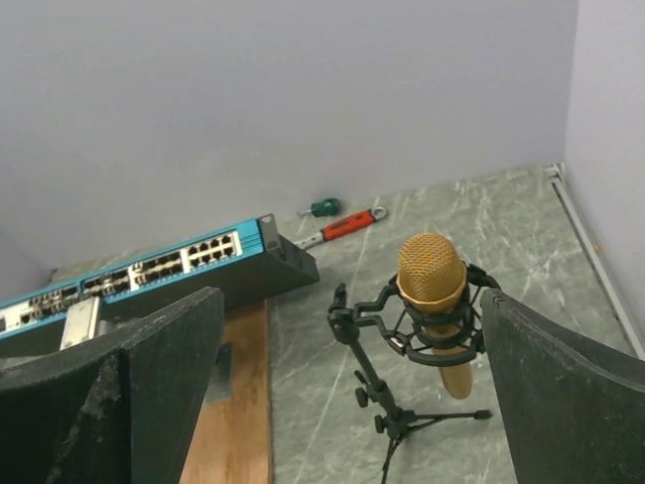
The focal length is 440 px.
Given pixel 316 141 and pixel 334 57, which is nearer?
pixel 334 57

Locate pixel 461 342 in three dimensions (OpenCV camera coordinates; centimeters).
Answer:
(10.7, 7.7, 32.7)

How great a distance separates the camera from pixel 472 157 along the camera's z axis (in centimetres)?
80.7

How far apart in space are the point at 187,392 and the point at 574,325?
616mm

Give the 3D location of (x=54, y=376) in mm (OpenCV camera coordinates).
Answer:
(-45, 23, 79)

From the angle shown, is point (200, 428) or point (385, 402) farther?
point (200, 428)

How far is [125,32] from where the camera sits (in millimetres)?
677

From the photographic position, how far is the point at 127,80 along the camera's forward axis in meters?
0.736

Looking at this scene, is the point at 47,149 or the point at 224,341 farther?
the point at 47,149

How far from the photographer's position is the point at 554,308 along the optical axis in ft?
2.021

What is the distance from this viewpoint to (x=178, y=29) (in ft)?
2.187

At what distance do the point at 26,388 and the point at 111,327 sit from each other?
1.678 feet

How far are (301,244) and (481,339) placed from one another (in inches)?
22.75

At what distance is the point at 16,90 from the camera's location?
762mm

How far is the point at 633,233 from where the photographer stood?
0.559 metres

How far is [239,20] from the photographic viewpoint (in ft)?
2.134

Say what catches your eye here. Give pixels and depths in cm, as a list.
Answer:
- gold microphone (431,272): 28.8 cm
- black tripod stand (384,387): 46.8 cm

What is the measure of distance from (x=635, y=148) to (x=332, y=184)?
1.718ft
